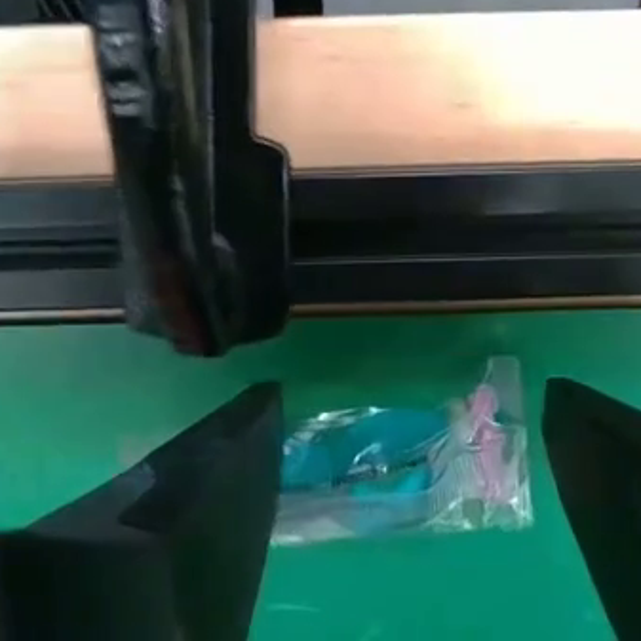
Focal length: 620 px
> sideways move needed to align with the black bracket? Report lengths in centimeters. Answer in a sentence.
It comes to 3 centimeters left.
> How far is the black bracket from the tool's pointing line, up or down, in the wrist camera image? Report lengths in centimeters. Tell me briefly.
A correction of 4 centimeters up.
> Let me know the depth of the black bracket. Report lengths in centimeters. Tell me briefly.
Close to 8 centimeters.
